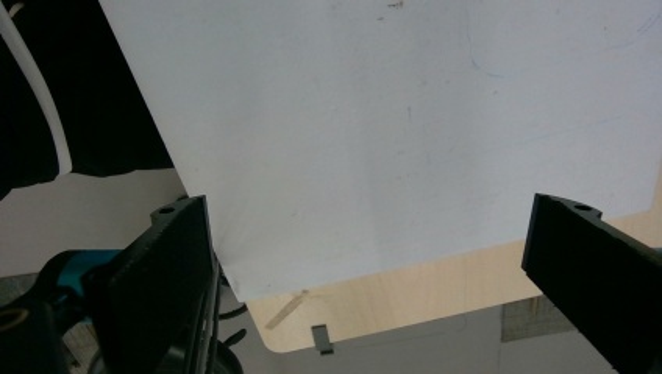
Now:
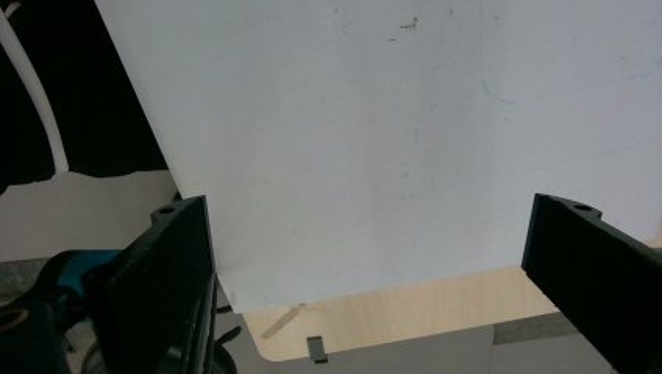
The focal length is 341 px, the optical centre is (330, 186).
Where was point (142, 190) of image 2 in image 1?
[144, 198]
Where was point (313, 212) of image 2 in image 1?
[312, 194]
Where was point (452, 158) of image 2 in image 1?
[445, 134]
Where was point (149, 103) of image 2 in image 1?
[149, 89]
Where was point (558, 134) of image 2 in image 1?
[547, 107]
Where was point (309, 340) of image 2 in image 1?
[314, 329]
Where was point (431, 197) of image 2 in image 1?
[427, 174]
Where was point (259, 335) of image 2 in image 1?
[264, 326]
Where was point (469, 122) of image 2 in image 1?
[459, 97]
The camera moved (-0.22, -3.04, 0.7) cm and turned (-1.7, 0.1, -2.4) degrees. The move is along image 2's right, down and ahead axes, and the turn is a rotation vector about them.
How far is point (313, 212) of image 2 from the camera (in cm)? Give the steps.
Match in image 1: (312, 194)
Lens distortion: small
Without the rotation = (312, 194) rotated by (1.7, -0.1, 2.4) degrees = (311, 183)
Parallax in y = 183 - 212 = -29 px
Pixels from centre = 183 - 186 = -3 px
Depth = (focal length · move down - pixels from centre · move ahead) / parallax = (341 · (-3.04) - (-3) · 0.7) / (-29) = (-1036.64 - (-2.1)) / (-29) = -1034.54 / (-29) = 35.7 cm
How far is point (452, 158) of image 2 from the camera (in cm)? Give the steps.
Match in image 1: (445, 134)
Lens distortion: small
Without the rotation = (445, 134) rotated by (1.7, -0.1, 2.4) degrees = (447, 129)
Parallax in y = 129 - 158 = -29 px
Pixels from centre = 129 - 186 = -57 px
Depth = (focal length · move down - pixels from centre · move ahead) / parallax = (341 · (-3.04) - (-57) · 0.7) / (-29) = (-1036.64 - (-39.9)) / (-29) = -996.74 / (-29) = 34.4 cm
